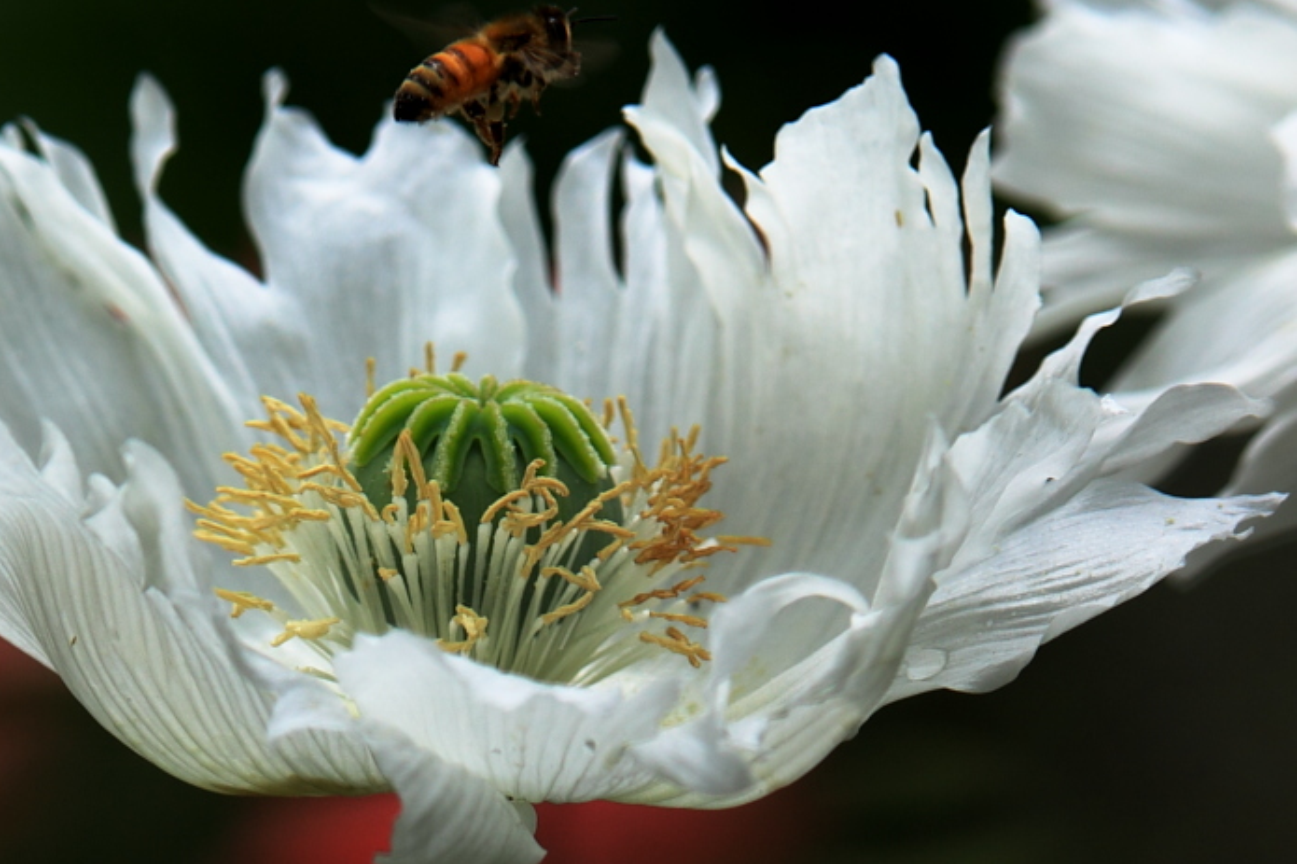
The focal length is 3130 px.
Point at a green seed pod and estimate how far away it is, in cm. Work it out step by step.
Location: (482, 441)
Edges: (349, 432), (611, 450)
Size in pixels = √((611 - 349)² + (450 - 432)²) = 263 px
True size ≈ 1.7 cm
Distance from the camera = focal length · true size / size in pixels = 3130 · 1.7 / 263 = 20.2 cm
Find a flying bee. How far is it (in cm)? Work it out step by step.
Location: (493, 71)
Edges: (400, 120), (609, 17)
Size in pixels = √((609 - 400)² + (120 - 17)²) = 233 px
True size ≈ 1.6 cm
Distance from the camera = focal length · true size / size in pixels = 3130 · 1.6 / 233 = 21.5 cm
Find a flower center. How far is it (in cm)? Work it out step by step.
Location: (473, 527)
Edges: (196, 510), (753, 543)
Size in pixels = √((753 - 196)² + (543 - 510)²) = 558 px
True size ≈ 3.6 cm
Distance from the camera = focal length · true size / size in pixels = 3130 · 3.6 / 558 = 20.2 cm
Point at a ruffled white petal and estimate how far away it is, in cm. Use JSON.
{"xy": [60, 585], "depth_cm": 17.2}
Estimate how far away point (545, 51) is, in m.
0.215
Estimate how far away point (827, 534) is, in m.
0.201
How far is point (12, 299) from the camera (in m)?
0.210
